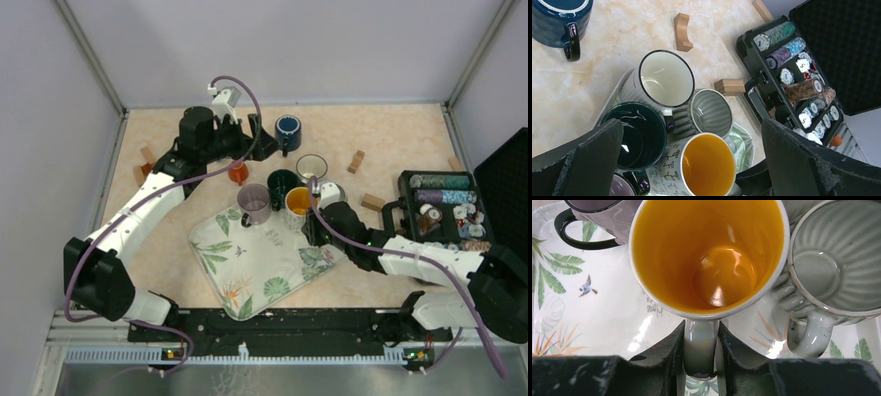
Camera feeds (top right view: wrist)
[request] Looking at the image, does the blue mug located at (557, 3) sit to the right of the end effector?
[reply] no
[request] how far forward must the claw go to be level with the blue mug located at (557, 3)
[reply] approx. 8.4 in
